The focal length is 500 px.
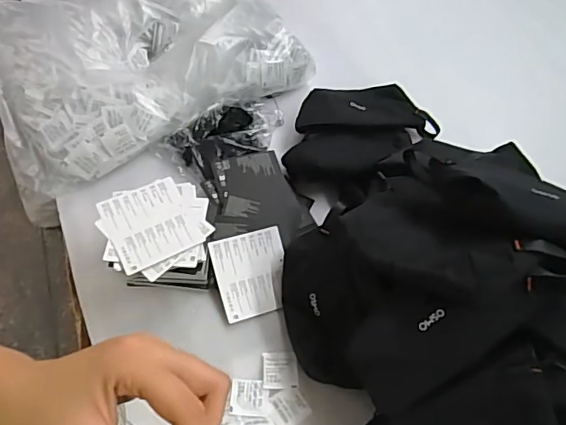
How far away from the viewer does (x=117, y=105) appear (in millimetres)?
685

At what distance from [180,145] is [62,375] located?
0.484 meters

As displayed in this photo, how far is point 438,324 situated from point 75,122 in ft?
1.728

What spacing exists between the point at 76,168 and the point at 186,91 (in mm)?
180

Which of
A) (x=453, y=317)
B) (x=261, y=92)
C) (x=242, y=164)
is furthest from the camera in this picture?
(x=261, y=92)

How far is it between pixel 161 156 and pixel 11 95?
22.6cm

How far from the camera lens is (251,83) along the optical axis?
29.71 inches

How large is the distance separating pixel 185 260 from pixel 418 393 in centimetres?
27.0

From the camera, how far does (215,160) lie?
27.05 inches

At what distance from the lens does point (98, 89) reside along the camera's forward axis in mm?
685

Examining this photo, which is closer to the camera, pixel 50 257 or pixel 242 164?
pixel 242 164

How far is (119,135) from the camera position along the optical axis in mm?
686

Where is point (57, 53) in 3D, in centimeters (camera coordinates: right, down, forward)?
(-31.5, -22.3, 71.3)

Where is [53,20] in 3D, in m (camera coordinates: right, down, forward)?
(-0.338, -0.284, 0.753)

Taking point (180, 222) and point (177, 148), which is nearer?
point (180, 222)

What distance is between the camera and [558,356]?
1.432 feet

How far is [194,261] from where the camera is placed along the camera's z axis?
548 millimetres

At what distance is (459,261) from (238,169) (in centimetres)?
34.2

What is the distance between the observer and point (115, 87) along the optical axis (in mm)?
691

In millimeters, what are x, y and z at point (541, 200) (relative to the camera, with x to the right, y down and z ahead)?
(234, -10, 447)

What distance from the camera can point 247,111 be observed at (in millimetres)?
740

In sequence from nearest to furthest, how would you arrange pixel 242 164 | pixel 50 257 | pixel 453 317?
pixel 453 317 → pixel 242 164 → pixel 50 257

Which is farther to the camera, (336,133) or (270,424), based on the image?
(336,133)
